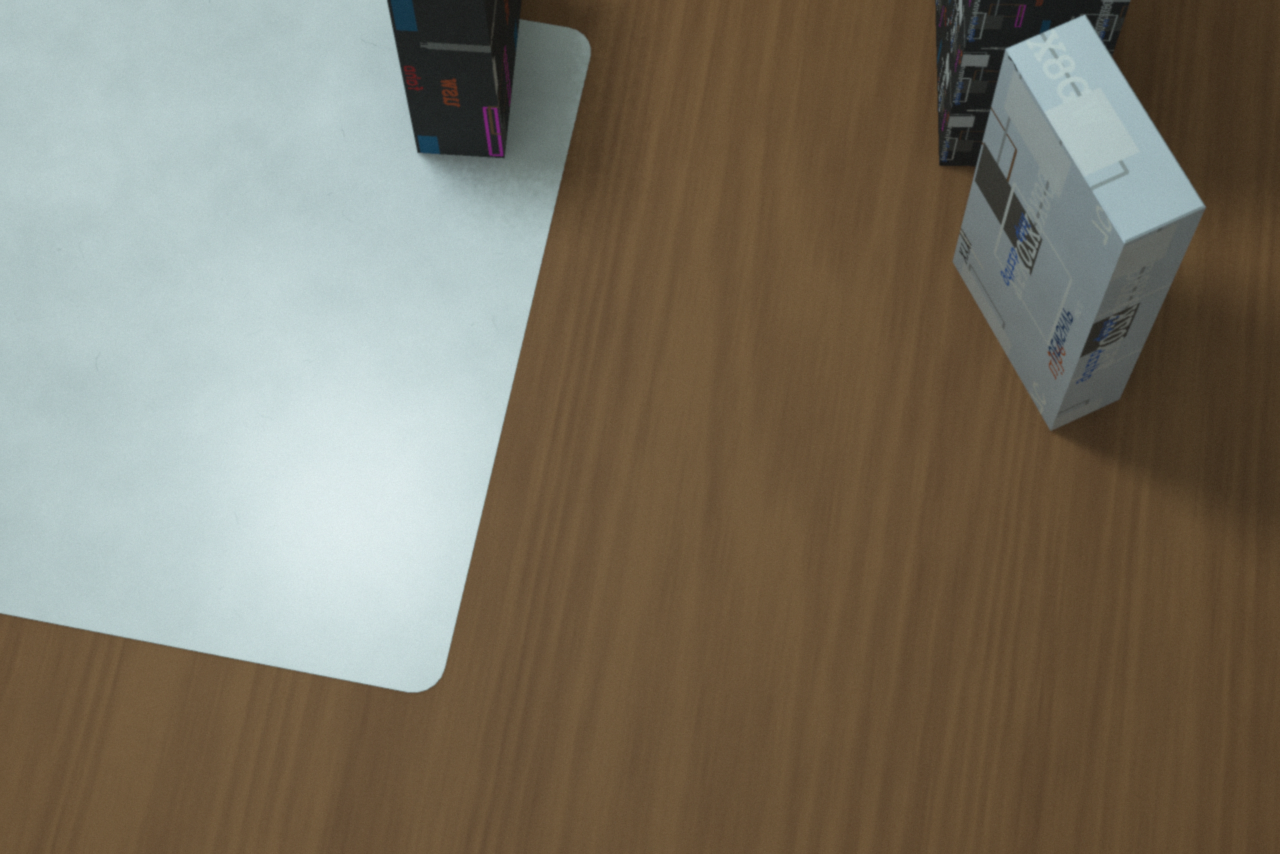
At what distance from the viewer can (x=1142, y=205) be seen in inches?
35.76

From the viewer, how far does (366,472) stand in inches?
42.28

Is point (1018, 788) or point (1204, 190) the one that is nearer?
point (1018, 788)

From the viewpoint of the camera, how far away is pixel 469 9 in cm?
100.9

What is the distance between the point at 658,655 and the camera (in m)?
1.043

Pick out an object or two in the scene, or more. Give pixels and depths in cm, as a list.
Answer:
- box [1072, 221]: 94.4 cm

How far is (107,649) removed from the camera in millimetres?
1047

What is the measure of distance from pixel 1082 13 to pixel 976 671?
27.6 cm

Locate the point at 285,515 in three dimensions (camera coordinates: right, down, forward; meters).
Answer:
(-0.153, 0.038, 1.067)

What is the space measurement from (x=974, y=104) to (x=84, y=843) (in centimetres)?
49.0

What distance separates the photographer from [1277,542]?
105.9cm

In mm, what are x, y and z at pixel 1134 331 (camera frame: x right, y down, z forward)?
(201, -39, 1005)

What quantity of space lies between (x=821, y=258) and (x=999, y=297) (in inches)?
3.46

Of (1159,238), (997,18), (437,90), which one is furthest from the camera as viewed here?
(437,90)

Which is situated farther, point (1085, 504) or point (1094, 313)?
point (1085, 504)

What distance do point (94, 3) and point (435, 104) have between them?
19.2 cm

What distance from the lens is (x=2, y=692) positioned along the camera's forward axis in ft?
3.413

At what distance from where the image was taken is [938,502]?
3.501 feet
